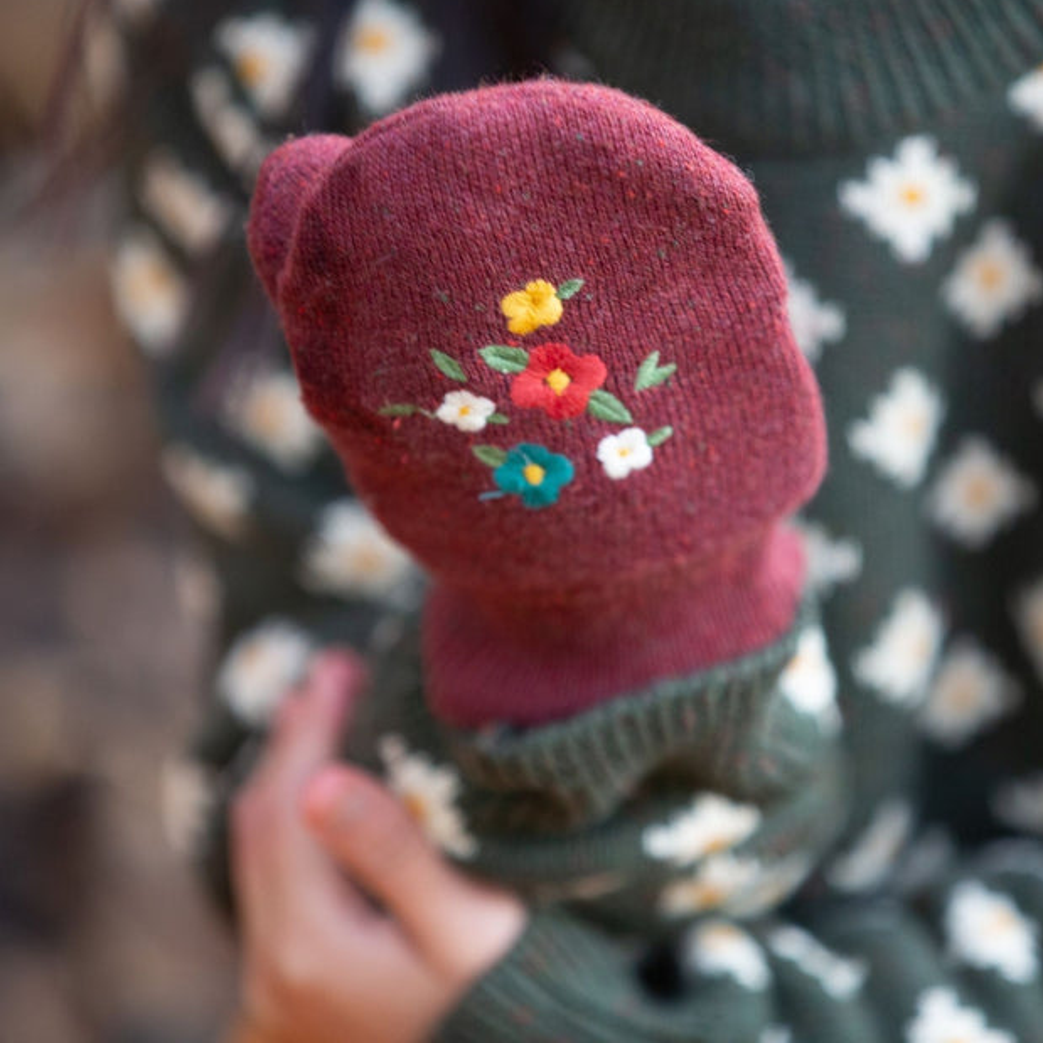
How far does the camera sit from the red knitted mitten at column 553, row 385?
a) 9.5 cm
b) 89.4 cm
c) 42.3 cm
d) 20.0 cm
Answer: c
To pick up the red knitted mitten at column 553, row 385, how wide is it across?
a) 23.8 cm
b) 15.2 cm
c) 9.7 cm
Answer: c
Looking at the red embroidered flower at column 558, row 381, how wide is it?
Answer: 1.9 cm
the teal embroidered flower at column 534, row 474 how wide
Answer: 1.6 cm
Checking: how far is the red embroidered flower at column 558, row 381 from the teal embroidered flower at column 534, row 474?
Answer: 2.6 cm
